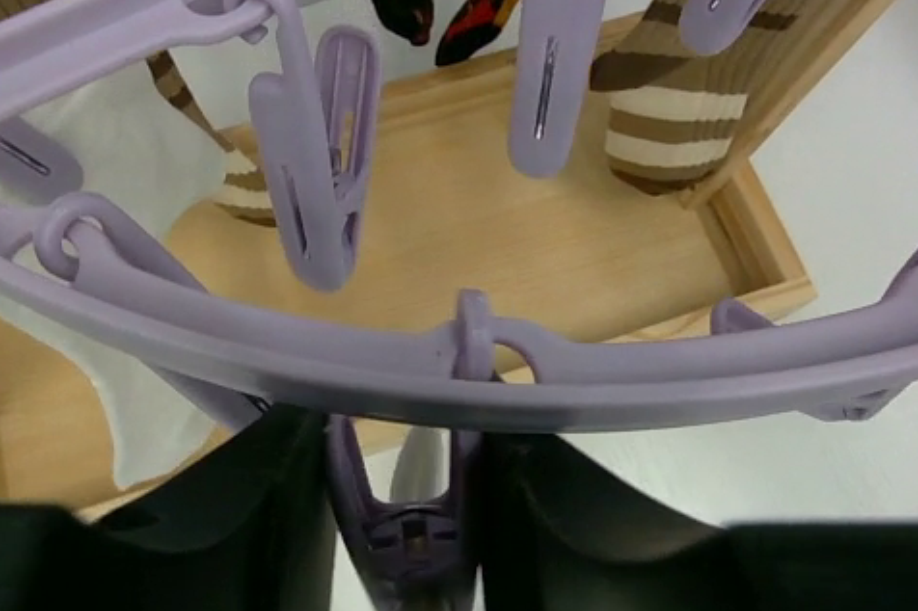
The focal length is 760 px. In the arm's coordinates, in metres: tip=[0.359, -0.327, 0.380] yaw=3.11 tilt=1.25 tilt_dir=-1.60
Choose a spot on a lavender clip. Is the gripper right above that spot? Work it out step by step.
Lavender clip: pixel (417, 523)
Where the gripper would land: (400, 517)
Error right in the picture ≈ 0.003 m
Error up in the picture ≈ -0.029 m
Picture right, in the arm's axes = (cos(yaw), sin(yaw)) = (cos(3.11), sin(3.11)) = (-1.000, 0.032)
Picture up, in the arm's axes = (-sin(yaw), cos(yaw)) = (-0.032, -1.000)
Move = error right · picture right + error up · picture up = 0.003 · (-1.000, 0.032) + (-0.029) · (-0.032, -1.000) = (-0.002, 0.029) m
New position = tip + move = (0.359, -0.327) + (-0.002, 0.029) = (0.357, -0.298) m
Length of the move = √((-0.002)² + 0.029²) = 0.029 m
Lined up (within 0.02 m)? 0.029 ≥ 0.02, so no
